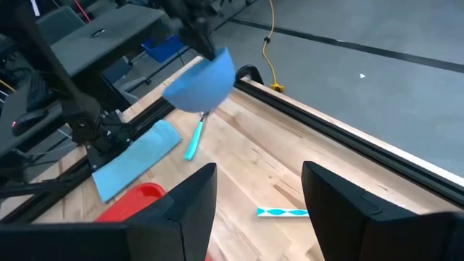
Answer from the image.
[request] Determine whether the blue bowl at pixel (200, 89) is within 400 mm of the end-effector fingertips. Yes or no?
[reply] Yes.
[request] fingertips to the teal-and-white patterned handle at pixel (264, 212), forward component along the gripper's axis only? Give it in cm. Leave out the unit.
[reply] 21.9
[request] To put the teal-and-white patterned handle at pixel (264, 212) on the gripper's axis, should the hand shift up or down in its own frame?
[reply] down
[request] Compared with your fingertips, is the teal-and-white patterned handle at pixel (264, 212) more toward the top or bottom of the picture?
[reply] Bottom.
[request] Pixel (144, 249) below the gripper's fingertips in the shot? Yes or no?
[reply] Yes.
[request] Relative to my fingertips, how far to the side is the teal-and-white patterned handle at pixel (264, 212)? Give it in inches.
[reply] right: 1.4
